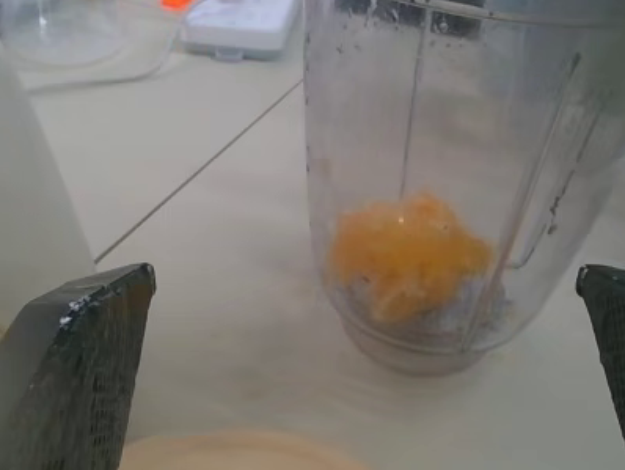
Input: How far off is point (x=551, y=62) from whoever took this picture (centimetres)?
Output: 15.0
Input: Can you tell how far point (x=85, y=299) is from the camera (centimetres)?
Output: 7.3
Input: Looking at this photo, is point (x=506, y=236) or point (x=352, y=16) farther from where the picture was taken?
Output: point (x=506, y=236)
Input: Depth ordering question: point (x=132, y=189) in front of point (x=365, y=439) relative to the camera? Answer yes or no.
Output: no
Input: Any idea how far point (x=506, y=236) is from point (x=132, y=189) (centimetres)?
Output: 22.1
Input: Point (x=115, y=27) is less than 98 cm from camera, true? Answer yes or no.
Output: yes
